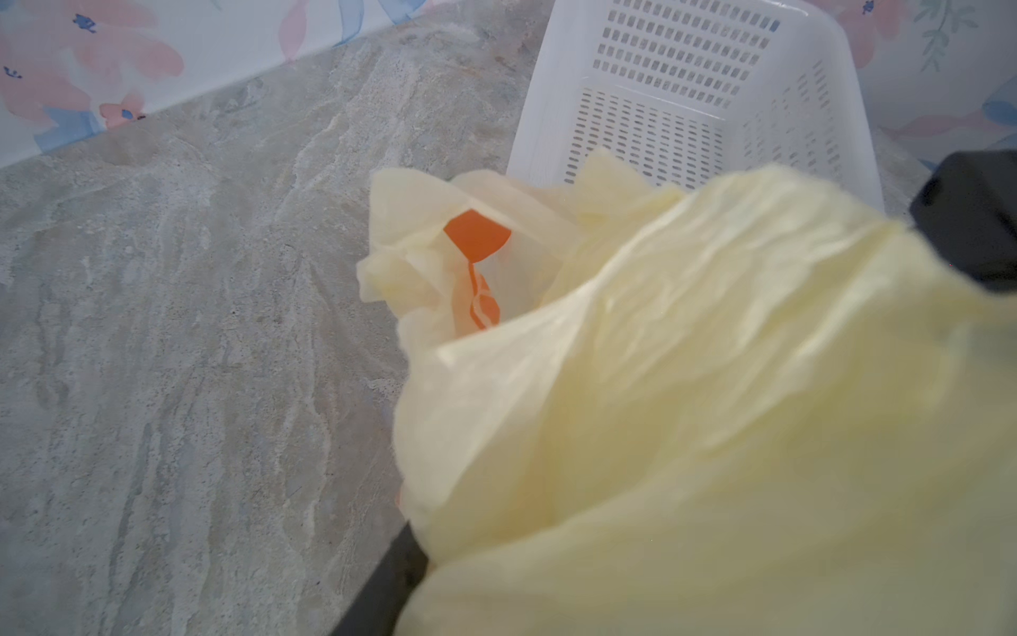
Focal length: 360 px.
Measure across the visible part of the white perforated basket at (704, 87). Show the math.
Real size: about 27.3 cm
Opposite edges: (531, 83), (863, 107)
Size in the image = sqrt((863 - 531)^2 + (107 - 83)^2) = 333 px
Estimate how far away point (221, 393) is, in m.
0.257
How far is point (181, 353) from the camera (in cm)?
26.4
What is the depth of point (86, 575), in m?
0.215
